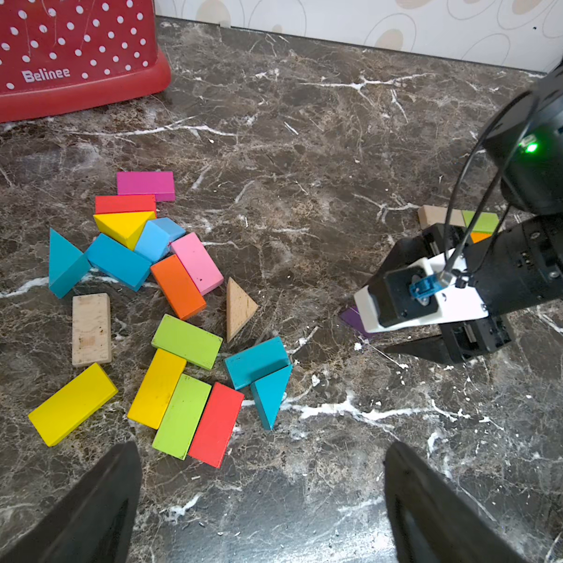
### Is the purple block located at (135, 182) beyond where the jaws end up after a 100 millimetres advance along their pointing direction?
yes

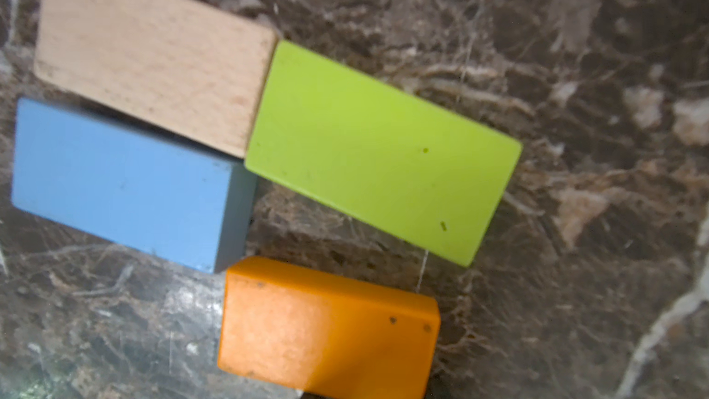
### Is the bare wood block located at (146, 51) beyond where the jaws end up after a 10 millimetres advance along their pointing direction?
yes

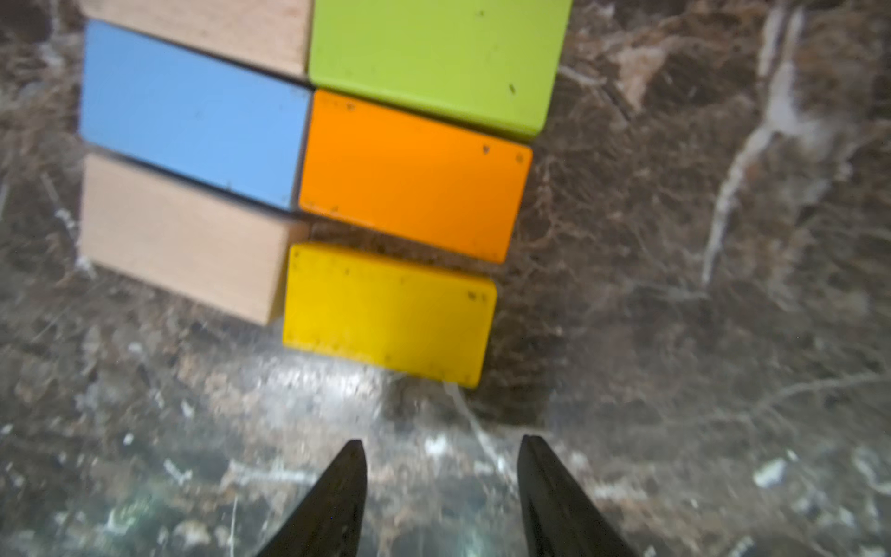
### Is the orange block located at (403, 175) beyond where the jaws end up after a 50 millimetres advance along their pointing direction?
no

